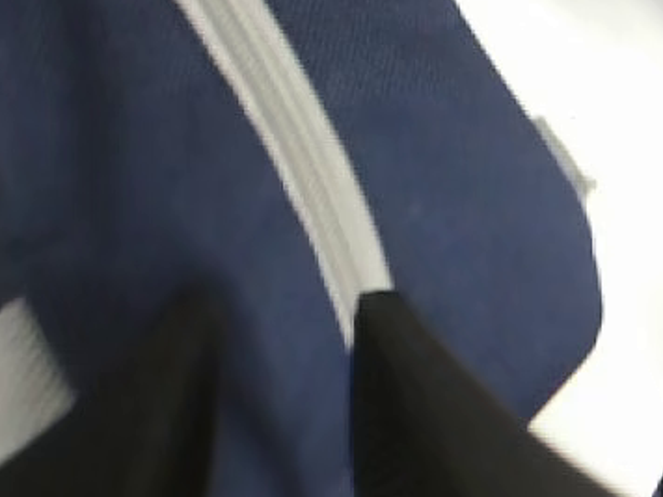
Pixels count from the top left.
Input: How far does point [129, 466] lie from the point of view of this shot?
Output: Somewhere near 3.0 in.
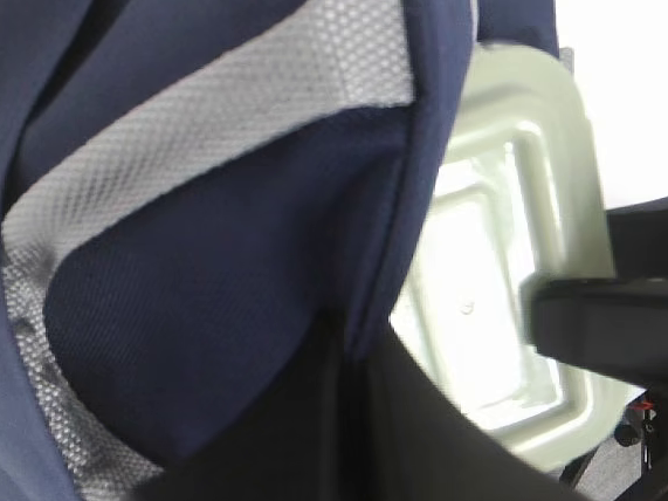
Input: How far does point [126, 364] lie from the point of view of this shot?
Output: Somewhere near 5.1 in.
